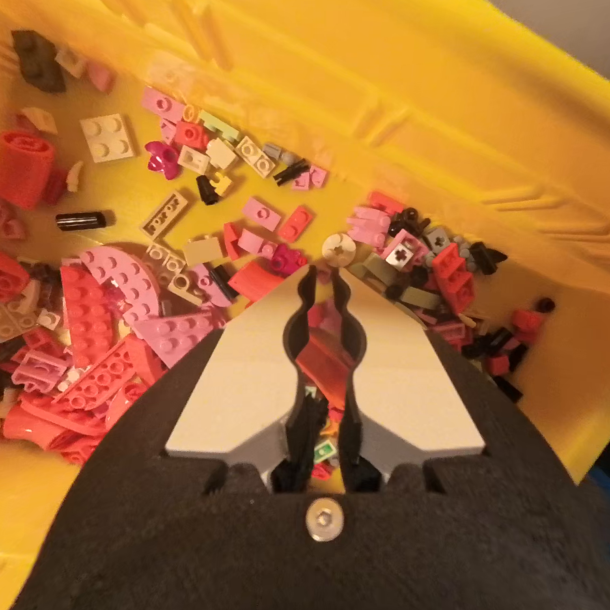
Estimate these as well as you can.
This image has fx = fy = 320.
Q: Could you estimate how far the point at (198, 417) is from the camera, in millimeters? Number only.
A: 72
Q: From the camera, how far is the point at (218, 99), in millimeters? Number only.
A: 115
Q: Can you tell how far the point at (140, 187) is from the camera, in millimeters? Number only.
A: 146
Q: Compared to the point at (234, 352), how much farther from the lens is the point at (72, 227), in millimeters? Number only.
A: 55
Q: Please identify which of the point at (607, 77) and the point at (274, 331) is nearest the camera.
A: point at (274, 331)
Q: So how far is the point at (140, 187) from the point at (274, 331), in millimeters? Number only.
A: 100
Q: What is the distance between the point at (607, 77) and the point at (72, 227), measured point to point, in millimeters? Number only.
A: 248
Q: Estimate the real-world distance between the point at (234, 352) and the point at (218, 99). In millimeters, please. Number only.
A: 90
